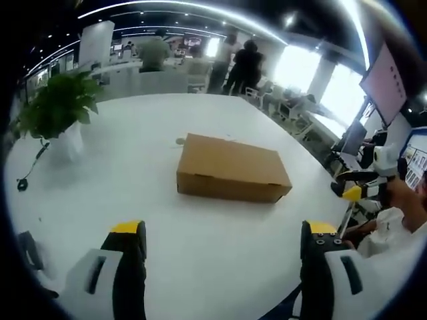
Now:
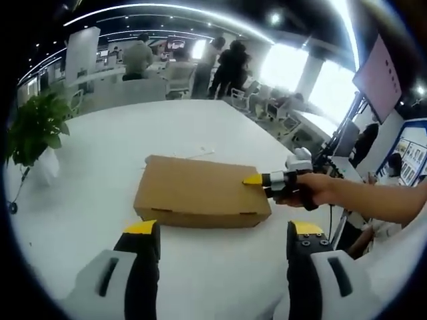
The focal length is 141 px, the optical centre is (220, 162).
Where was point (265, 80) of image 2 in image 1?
[278, 80]
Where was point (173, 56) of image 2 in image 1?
[189, 52]
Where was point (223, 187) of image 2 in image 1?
[253, 163]
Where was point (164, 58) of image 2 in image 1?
[178, 54]
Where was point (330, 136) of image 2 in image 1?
[340, 138]
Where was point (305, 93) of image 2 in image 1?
[317, 94]
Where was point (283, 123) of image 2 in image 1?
[295, 123]
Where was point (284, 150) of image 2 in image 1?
[298, 144]
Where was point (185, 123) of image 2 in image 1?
[209, 114]
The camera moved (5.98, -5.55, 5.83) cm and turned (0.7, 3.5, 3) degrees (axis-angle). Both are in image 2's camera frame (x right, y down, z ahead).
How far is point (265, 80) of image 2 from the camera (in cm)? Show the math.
In image 1: (278, 80)
Lens distortion: too large to triangulate
Depth ~ 405.8 cm
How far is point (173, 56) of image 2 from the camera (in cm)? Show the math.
In image 1: (189, 52)
Lens distortion: too large to triangulate
Depth ~ 179.0 cm
